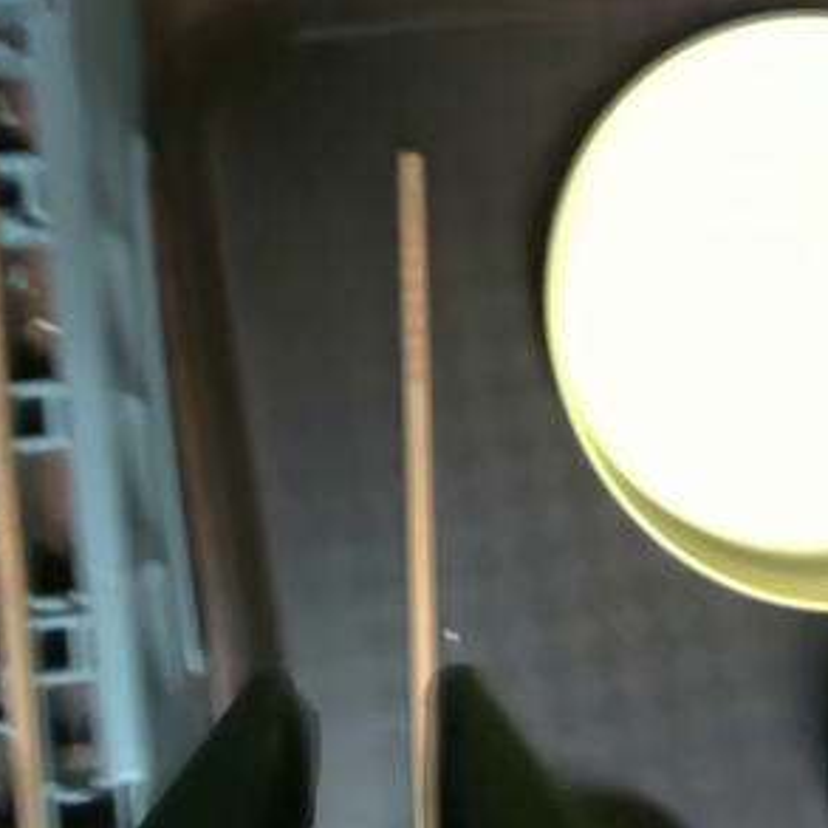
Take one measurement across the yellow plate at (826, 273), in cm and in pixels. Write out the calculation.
Actual size ≈ 18.6 cm
Edge pixels: (826, 15), (826, 608)
Size in pixels = 608 - 15 = 593 px
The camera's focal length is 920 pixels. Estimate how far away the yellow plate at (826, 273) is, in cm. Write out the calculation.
Depth = focal length · actual size / size in pixels = 920 · 18.6 / 593 = 28.9 cm
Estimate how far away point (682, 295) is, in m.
0.295
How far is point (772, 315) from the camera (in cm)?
29.8
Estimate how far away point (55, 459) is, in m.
0.268
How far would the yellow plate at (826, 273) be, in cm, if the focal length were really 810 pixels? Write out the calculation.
Depth = focal length · actual size / size in pixels = 810 · 18.6 / 593 = 25.4 cm
